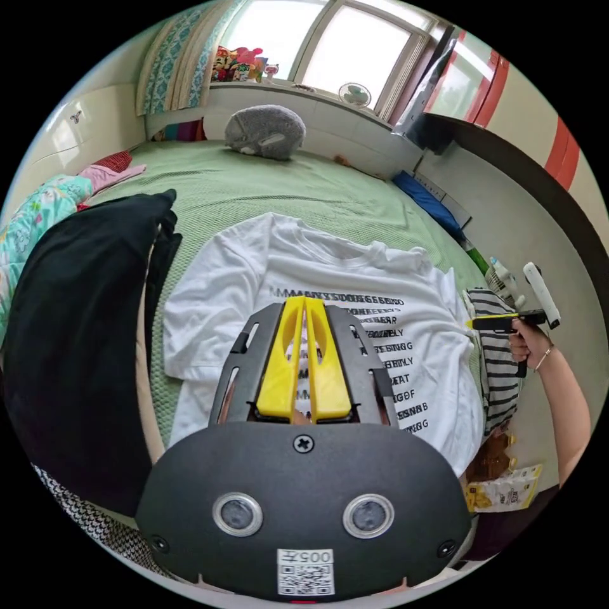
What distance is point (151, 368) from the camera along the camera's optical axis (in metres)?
0.19

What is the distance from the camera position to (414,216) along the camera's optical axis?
86.7cm

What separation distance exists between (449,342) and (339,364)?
16.80 inches

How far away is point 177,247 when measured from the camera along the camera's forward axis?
29.0 cm

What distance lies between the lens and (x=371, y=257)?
0.42 m

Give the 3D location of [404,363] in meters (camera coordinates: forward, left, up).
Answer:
(0.295, -0.182, -0.101)

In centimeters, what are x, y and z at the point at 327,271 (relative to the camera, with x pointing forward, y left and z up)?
(35.5, -4.1, 7.6)

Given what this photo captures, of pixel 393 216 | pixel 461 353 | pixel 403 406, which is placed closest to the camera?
pixel 403 406

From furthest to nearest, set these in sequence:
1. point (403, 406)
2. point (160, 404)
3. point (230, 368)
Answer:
point (403, 406)
point (160, 404)
point (230, 368)

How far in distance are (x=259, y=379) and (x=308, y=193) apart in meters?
0.73

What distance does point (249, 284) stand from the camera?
278 millimetres

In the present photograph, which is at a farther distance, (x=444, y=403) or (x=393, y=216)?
(x=393, y=216)

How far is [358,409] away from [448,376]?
1.267 ft

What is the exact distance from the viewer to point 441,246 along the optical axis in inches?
28.62

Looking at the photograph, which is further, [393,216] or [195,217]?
[393,216]

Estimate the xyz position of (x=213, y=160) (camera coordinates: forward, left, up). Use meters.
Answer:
(0.646, 0.474, 0.756)

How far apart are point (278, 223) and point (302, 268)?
132 mm

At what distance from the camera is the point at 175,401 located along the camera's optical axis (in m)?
0.18

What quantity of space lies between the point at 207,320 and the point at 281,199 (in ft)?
1.52

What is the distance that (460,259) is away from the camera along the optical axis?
0.76 metres

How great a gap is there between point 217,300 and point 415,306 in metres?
0.41

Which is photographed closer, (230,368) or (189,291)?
(230,368)

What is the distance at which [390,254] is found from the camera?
0.41 meters
